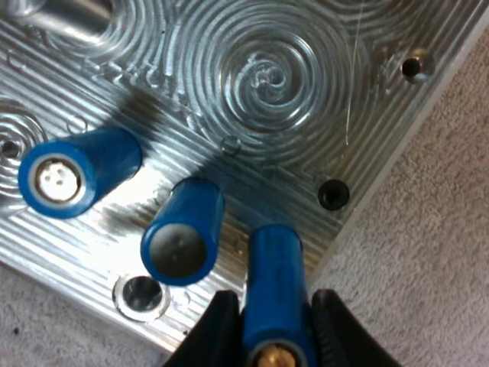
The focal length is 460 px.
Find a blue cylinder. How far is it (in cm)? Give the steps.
Position in the image: (66, 173)
Edge pixels: (71, 136), (90, 206)
Size in pixels = √((90 - 71)² + (206 - 136)²) = 73 px
Actual size ≈ 1.7 cm
Depth = focal length × actual size / size in pixels = 460 × 1.7 / 73 = 10.7 cm
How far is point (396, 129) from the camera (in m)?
0.148
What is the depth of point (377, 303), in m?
0.220
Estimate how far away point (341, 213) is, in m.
0.153
